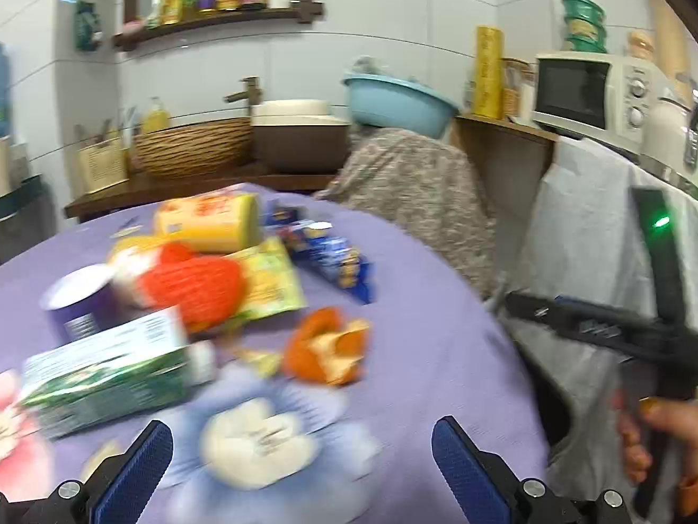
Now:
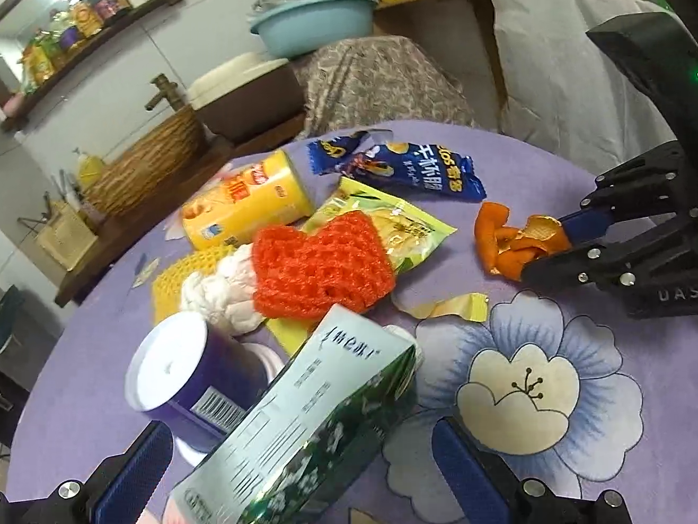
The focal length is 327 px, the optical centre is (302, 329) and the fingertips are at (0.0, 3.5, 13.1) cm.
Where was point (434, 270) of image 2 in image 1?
[281, 332]
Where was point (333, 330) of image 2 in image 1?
[157, 317]
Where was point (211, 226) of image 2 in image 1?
[174, 224]
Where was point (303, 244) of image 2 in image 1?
[185, 261]
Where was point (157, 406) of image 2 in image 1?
[48, 310]
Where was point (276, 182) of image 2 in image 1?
[231, 217]
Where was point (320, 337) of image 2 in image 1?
[148, 318]
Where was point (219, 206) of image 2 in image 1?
[186, 212]
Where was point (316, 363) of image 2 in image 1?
[132, 330]
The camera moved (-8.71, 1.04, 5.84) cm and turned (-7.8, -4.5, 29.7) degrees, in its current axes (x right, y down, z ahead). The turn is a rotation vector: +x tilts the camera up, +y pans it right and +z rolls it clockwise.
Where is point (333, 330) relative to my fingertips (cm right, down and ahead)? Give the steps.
Match in image 1: (157, 317)
Lens distortion: too large to triangulate
Estimated depth: about 13.6 cm
Right of the camera = (x - centre x) * depth / focal length = (333 - 302) * 13.6 / 327 = 1.3 cm
Down from the camera = (y - centre y) * depth / focal length = (330 - 329) * 13.6 / 327 = 0.0 cm
From the fingertips = (right, down, depth) - fingertips = (1.3, 0.0, 13.6) - (0.0, 3.5, 13.1) = (1.3, -3.5, 0.5) cm
Would closing now pinch that exact spot? no
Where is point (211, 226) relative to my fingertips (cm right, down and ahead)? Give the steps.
Match in image 1: (174, 224)
Lens distortion: too large to triangulate
Estimated depth: about 26.5 cm
Right of the camera: about -7.9 cm
Down from the camera: about -8.9 cm
From the fingertips = (right, down, depth) - fingertips = (-7.9, -8.9, 26.5) - (0.0, 3.5, 13.1) = (-7.9, -12.4, 13.4) cm
Would closing now pinch that exact spot? no
